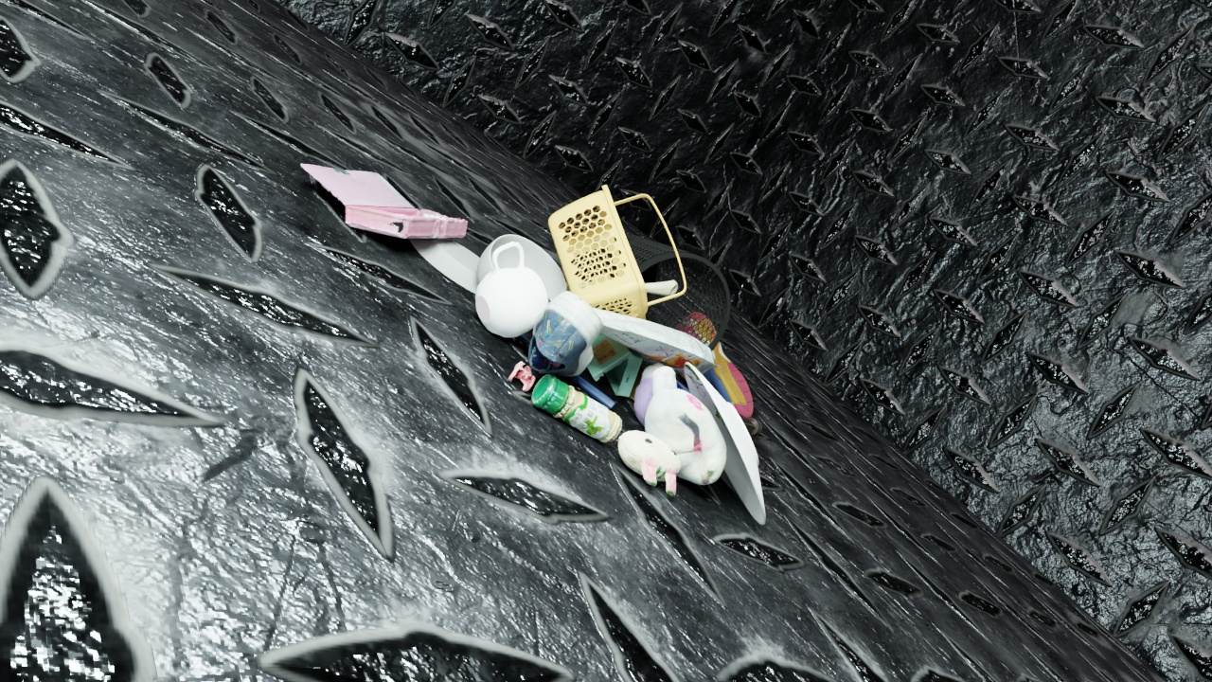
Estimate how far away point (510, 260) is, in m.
1.218
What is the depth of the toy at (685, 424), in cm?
112.6
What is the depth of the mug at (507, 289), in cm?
111.3
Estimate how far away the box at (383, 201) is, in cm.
122.5
